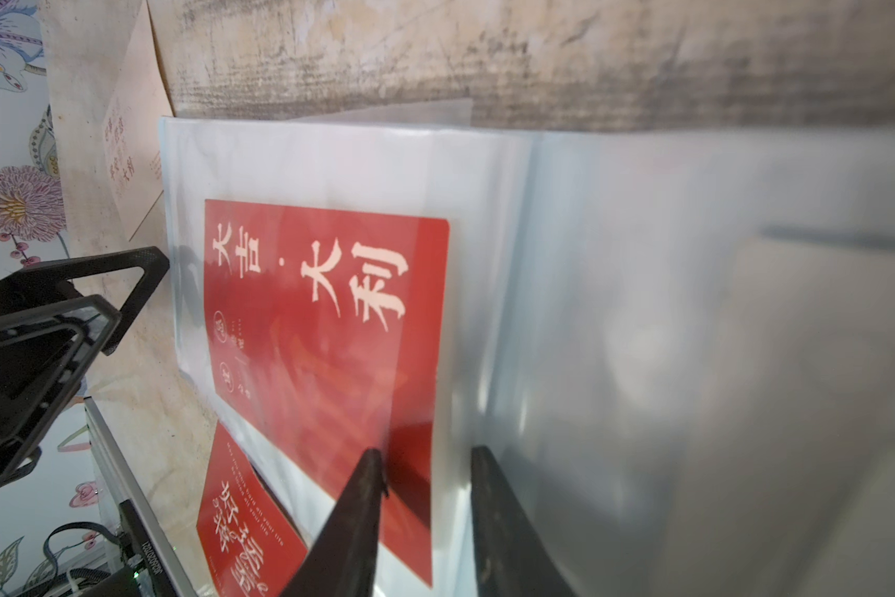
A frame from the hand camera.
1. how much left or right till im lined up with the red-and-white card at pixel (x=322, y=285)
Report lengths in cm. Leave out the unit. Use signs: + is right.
-3.2
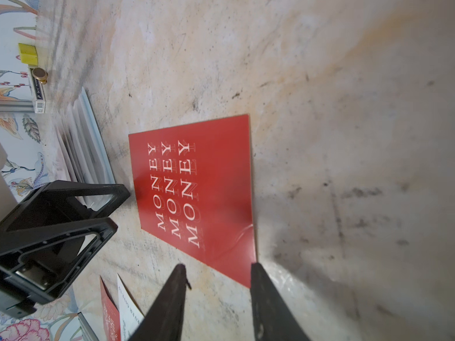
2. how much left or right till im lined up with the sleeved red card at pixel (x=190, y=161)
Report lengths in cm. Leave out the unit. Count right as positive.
-2.0
